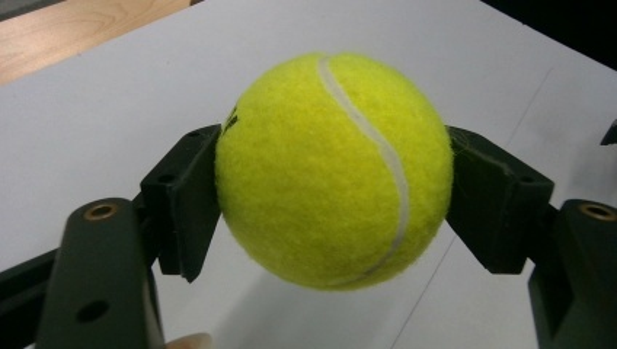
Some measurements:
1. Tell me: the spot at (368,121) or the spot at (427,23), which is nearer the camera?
spot at (368,121)
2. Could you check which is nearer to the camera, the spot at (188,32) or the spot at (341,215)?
spot at (341,215)
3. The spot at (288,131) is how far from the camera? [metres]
0.076
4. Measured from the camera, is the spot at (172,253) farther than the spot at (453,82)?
No
